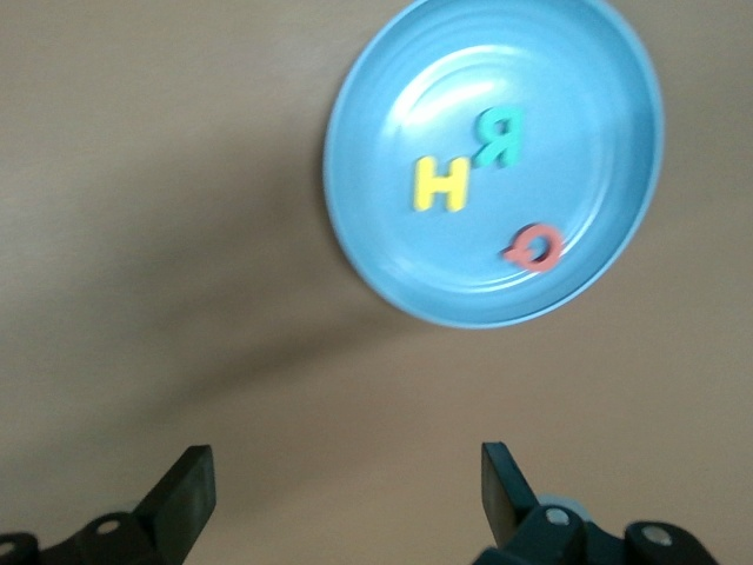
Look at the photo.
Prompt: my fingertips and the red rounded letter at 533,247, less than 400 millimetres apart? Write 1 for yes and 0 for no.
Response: 1

